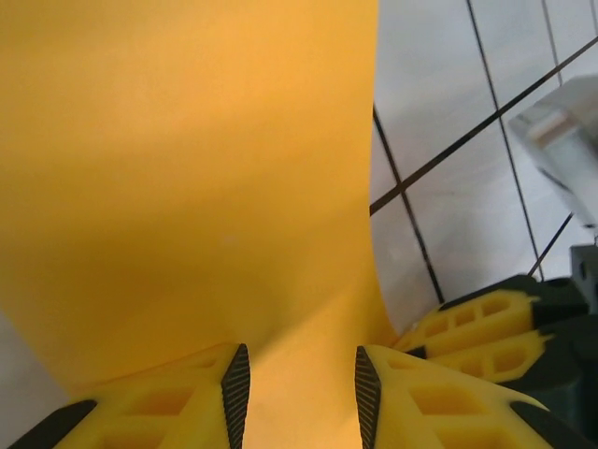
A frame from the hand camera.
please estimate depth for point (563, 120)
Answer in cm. It's roughly 8.4 centimetres from the lens.
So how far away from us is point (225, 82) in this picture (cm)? About 10.4 centimetres.
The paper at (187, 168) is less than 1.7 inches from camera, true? no
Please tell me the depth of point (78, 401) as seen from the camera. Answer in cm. The depth is 6.3 centimetres.
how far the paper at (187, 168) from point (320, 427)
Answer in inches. Roughly 3.8 inches.
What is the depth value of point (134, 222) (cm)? About 8.9 centimetres from the camera.
